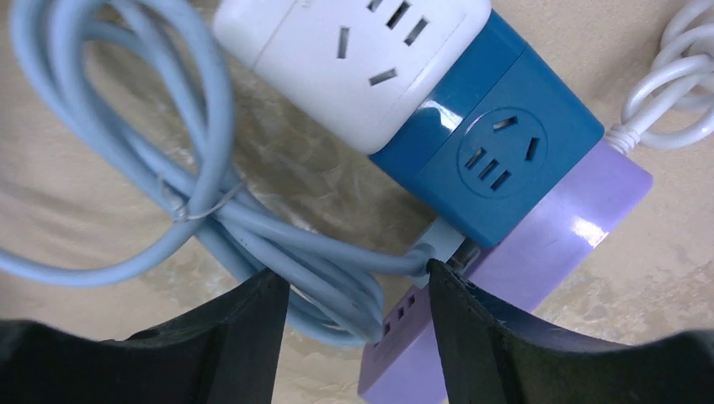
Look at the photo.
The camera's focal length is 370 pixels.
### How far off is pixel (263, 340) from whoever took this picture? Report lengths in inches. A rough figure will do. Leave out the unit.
4

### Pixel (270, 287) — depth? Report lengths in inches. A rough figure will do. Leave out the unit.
5

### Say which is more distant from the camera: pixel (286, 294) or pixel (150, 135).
pixel (150, 135)

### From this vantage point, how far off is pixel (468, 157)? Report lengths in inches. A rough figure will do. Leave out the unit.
5

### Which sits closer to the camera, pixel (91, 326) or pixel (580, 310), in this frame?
pixel (91, 326)

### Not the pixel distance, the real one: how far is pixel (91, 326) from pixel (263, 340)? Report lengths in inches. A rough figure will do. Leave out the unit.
6

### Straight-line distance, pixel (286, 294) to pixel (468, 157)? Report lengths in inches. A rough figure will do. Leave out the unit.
3

